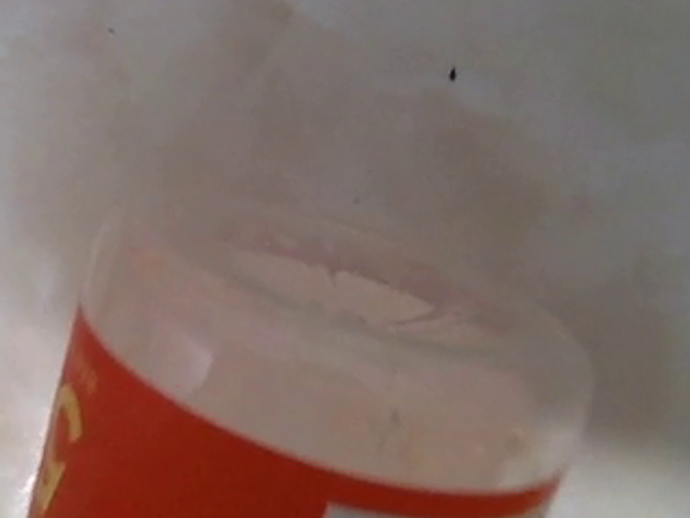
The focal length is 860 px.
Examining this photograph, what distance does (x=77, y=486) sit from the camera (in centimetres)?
8.2

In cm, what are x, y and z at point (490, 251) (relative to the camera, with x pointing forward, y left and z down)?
(13.1, -2.1, -0.1)

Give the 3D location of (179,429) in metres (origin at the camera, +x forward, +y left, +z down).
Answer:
(0.077, 0.015, 0.016)

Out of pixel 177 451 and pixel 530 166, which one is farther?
pixel 530 166

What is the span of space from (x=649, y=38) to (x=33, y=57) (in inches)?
3.73

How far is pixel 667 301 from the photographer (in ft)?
0.421

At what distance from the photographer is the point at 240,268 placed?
0.132m

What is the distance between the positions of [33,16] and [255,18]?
0.124 ft

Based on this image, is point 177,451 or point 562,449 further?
point 562,449

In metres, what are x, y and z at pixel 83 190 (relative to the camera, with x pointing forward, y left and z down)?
(0.138, 0.043, -0.011)

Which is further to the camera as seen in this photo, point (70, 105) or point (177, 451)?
point (70, 105)

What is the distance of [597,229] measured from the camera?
0.421 feet

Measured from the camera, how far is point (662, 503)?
0.431ft

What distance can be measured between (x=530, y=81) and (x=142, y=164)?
0.061 metres

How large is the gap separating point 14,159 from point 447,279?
0.074m

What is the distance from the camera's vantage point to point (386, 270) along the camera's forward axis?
0.133 m

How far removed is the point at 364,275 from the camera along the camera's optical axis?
0.439ft

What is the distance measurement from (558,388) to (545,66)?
47mm

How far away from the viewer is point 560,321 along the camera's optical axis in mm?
130

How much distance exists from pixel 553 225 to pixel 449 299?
1.9 cm

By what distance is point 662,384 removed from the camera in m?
0.130
